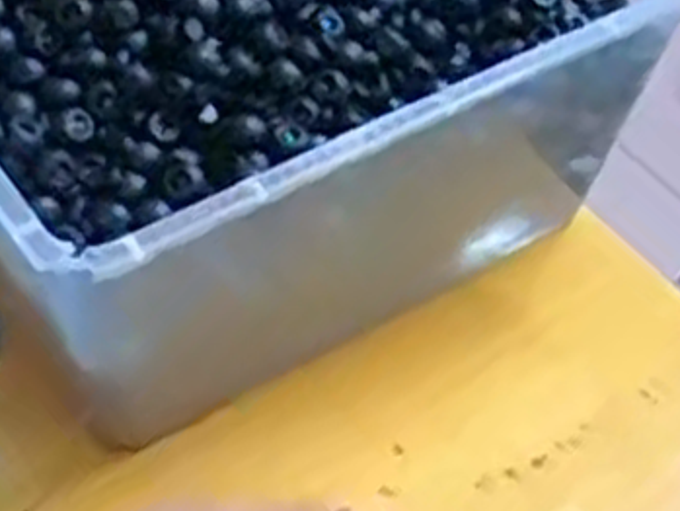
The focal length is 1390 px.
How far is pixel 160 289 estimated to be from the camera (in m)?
0.485

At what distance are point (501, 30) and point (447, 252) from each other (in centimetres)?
9.3

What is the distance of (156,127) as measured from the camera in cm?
50.7

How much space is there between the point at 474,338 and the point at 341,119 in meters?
0.110

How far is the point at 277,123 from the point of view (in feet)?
1.675

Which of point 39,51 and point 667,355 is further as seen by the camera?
point 667,355

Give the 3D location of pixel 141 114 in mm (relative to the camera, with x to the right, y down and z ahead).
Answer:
(-73, -52, 508)

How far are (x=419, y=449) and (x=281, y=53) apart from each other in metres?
0.160

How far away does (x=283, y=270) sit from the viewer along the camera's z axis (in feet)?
1.666

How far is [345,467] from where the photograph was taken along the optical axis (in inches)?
20.95

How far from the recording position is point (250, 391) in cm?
54.7

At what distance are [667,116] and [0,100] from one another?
3.166ft

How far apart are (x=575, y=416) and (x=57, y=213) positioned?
0.217 m

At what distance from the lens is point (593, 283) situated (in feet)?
1.912

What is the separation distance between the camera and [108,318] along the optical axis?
0.480 m

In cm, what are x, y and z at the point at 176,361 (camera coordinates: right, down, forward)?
(-5.9, 3.8, 50.5)

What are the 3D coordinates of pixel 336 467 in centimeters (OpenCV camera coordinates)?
(-0.2, 7.9, 53.2)

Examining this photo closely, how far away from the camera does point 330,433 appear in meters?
0.538

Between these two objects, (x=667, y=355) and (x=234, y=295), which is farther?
(x=667, y=355)

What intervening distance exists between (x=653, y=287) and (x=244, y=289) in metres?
0.186
